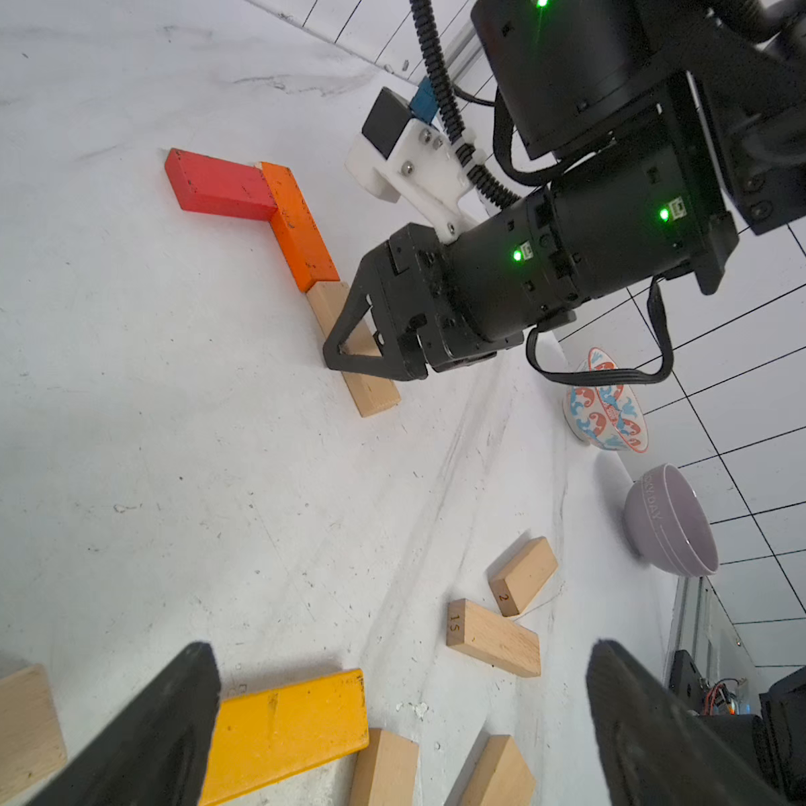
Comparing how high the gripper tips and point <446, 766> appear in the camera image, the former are higher.
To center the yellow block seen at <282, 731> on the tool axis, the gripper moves 4.3 centimetres to the left and 10.0 centimetres down.
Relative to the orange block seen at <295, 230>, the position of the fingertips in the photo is lower.
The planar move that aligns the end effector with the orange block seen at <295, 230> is 6.4 centimetres to the left and 4.8 centimetres up.
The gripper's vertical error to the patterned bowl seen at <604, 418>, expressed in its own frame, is 13.8 centimetres down.
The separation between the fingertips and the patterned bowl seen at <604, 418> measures 44.1 centimetres.
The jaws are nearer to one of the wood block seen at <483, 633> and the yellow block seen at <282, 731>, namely the yellow block.
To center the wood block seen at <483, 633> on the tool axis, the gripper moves 5.6 centimetres to the right and 15.3 centimetres down.
